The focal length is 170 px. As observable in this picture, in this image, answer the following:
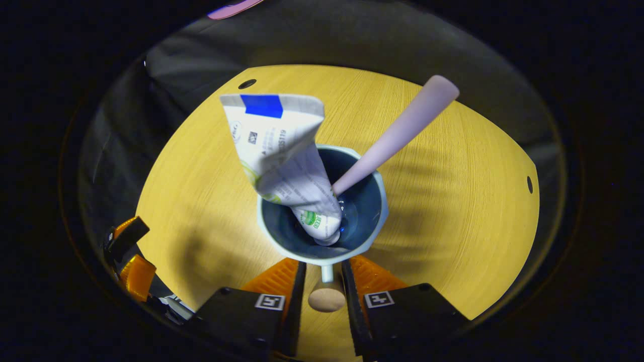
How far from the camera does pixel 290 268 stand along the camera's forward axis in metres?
0.100

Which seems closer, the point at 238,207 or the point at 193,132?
the point at 238,207

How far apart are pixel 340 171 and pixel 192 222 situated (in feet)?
0.897

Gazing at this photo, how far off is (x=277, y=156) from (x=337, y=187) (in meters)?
0.048

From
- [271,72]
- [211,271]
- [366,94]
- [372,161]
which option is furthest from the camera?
[271,72]

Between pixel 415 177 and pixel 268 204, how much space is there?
0.656 feet

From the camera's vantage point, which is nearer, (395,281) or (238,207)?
(395,281)

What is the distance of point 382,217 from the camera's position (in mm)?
76

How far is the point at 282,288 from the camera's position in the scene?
0.242ft

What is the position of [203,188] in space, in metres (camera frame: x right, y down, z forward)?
(-0.211, 0.006, 0.227)

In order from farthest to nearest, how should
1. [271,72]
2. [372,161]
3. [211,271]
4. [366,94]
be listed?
[271,72] > [366,94] > [211,271] > [372,161]

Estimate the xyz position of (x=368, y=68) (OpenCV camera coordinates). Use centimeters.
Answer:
(11.1, -32.5, 28.5)

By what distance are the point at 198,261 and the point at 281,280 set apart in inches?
9.08

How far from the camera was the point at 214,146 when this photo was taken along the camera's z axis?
0.840ft

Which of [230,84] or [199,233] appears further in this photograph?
[230,84]

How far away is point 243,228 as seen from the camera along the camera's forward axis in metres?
0.200

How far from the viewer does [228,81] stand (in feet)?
1.192

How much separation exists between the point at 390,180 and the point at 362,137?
85mm

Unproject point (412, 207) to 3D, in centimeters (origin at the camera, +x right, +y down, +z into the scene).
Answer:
(12.0, 3.4, 19.1)

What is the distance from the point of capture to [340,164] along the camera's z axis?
0.101 metres

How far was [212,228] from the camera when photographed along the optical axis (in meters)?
0.203

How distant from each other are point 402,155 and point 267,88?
0.339 meters

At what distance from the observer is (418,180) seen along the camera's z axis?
201 mm
